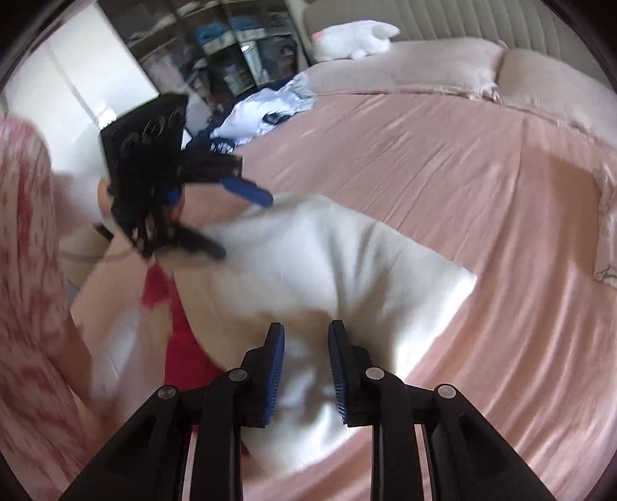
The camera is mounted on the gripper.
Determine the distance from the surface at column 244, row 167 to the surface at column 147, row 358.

376 mm

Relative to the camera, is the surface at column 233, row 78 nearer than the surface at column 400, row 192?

no

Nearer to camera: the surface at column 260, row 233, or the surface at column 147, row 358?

the surface at column 260, row 233

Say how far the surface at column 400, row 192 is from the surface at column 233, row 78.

1749 mm

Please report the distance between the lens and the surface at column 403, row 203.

218 mm

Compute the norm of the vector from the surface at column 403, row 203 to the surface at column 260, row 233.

142 mm

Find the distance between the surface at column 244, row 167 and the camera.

430 mm

